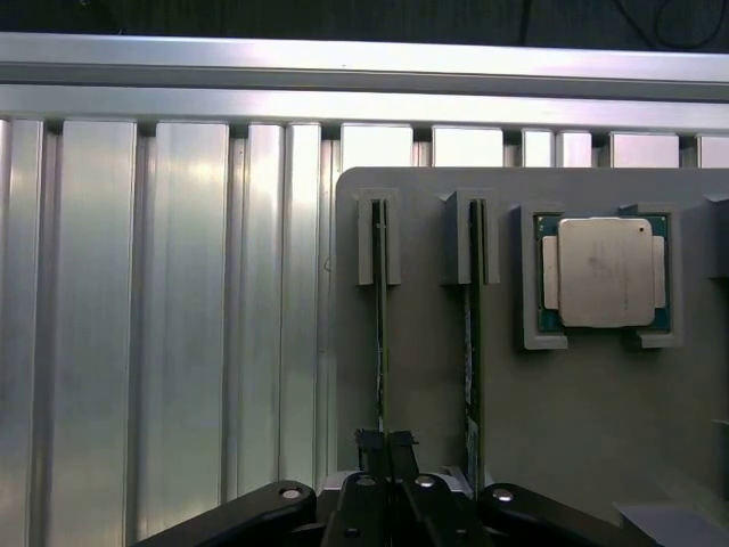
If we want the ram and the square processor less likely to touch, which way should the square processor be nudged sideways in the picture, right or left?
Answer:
right
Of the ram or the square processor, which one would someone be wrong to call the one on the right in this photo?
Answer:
the ram
